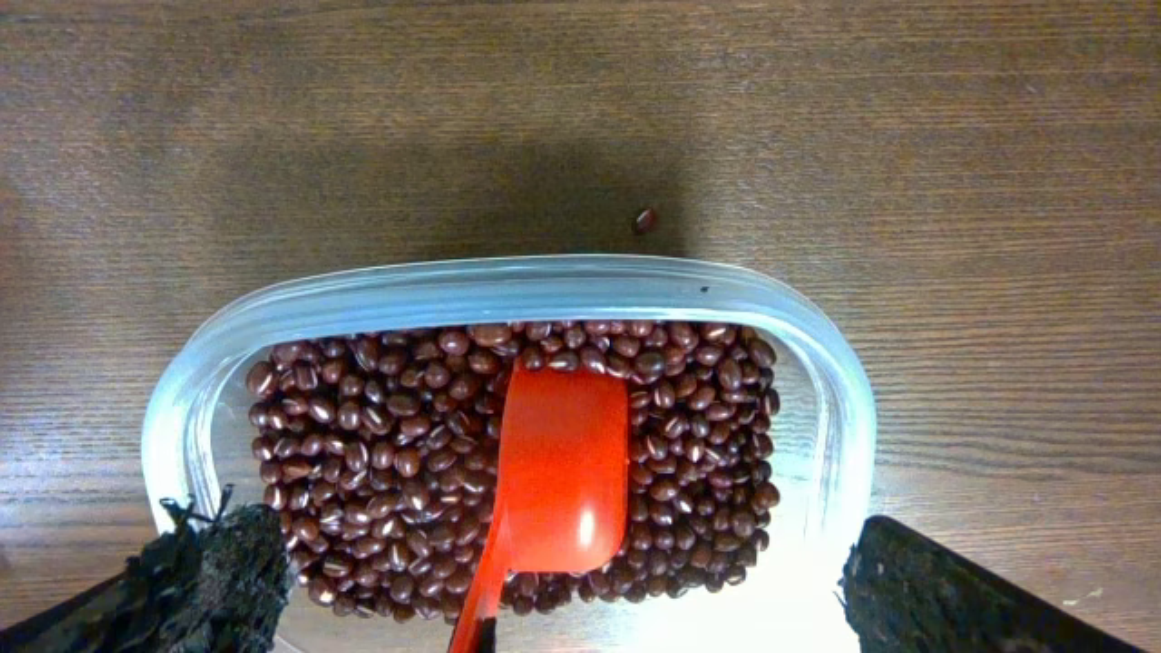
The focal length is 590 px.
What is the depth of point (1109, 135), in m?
0.187
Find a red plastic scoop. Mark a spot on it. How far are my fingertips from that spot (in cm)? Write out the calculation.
Where the fingertips would meet: at (574, 541), depth ~ 9.5 cm
Red plastic scoop: at (563, 474), depth ~ 13.7 cm
Ahead = object depth - fingertip depth = 13.7 - 9.5 = 4.2 cm
Right of the fingertips ~ -0.3 cm
Down from the fingertips ~ 0.0 cm
Straight-line distance = sqrt(ahead**2 + right**2 + down**2) = sqrt(4.2**2 + (-0.3)**2 + 0.0**2) = 4.2 cm
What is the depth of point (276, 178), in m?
0.177
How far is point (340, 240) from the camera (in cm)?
18.4
